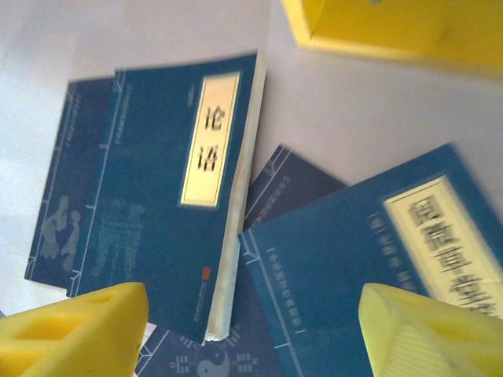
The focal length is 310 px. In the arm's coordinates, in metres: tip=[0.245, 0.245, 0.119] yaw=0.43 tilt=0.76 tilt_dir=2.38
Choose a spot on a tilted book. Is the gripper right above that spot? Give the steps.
Tilted book: at (377, 260)
Going straight down, the gripper lands at: (305, 281)
Error right in the image ≈ 0.038 m
Error up in the image ≈ 0.011 m
Image right, in the arm's axes = (cos(yaw), sin(yaw)) = (cos(0.43), sin(0.43)) = (0.909, 0.417)
Image up, in the arm's axes = (-sin(yaw), cos(yaw)) = (-0.417, 0.909)
Move = error right × image right + error up × image up = 0.038 × (0.909, 0.417) + 0.011 × (-0.417, 0.909) = (0.030, 0.026) m
Target = tip + move = (0.245, 0.245) + (0.030, 0.026) = (0.275, 0.271) m
Length of the move = √(0.030² + 0.026²) = 0.040 m
Lined up (within 0.02 m)? 0.040 ≥ 0.02, so no
